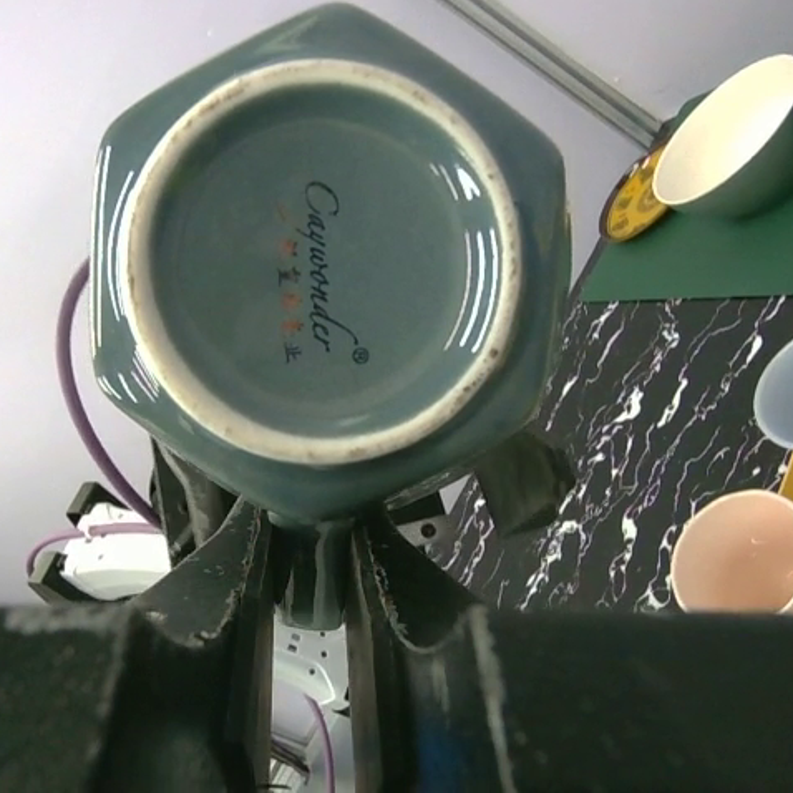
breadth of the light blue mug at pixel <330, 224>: 6 centimeters
